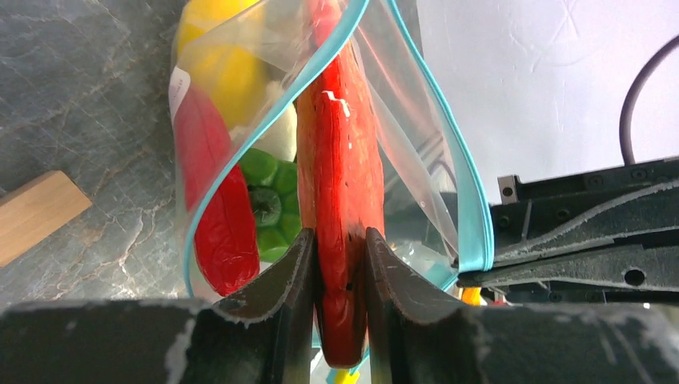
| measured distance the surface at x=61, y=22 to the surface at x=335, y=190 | 211 mm |
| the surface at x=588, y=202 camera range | 181 mm |
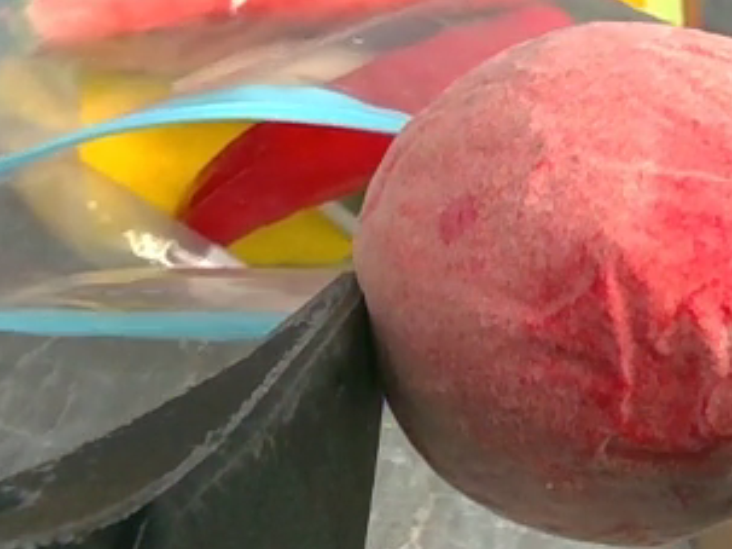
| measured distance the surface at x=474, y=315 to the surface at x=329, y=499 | 24 mm |
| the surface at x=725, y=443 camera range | 108 mm |
